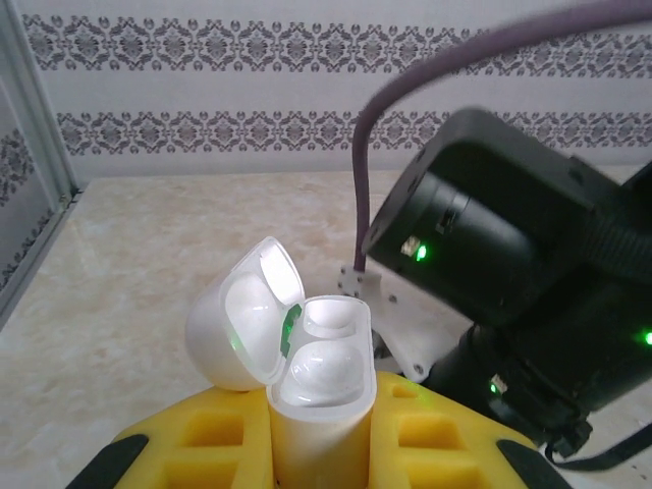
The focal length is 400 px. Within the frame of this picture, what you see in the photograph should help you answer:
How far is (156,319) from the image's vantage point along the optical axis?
0.439 metres

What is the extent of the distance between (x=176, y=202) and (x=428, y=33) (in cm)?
47.7

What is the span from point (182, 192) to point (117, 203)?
99 mm

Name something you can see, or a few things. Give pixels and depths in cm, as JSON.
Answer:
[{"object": "white charging case", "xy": [325, 399], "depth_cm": 7.6}]

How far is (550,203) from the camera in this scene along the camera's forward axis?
130mm

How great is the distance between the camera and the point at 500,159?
128 millimetres

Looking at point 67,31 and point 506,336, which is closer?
point 506,336

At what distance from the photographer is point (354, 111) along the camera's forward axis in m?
0.678

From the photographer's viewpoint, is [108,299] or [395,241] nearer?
[395,241]

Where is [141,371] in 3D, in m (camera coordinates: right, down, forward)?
(-0.173, 0.120, 0.387)

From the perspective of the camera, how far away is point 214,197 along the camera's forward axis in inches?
25.35

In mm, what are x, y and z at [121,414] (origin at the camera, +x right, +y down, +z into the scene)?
(-175, 147, 352)

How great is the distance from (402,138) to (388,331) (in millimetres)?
569

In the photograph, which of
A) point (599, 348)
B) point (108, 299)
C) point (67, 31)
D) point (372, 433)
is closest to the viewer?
point (372, 433)

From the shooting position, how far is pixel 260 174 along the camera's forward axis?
70.8cm

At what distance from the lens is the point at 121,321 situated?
17.11 inches

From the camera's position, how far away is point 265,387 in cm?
7.5
